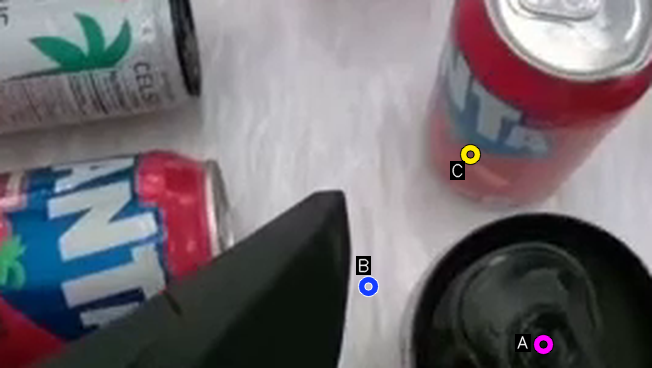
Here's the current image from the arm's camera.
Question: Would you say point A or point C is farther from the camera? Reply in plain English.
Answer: Of point A and point C, the one sitting further away is point C.

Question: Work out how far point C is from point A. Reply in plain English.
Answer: The estimated distance from point A to point C is 125 mm.

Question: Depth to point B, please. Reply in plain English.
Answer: Along the camera's viewing axis, point B is 311 mm out.

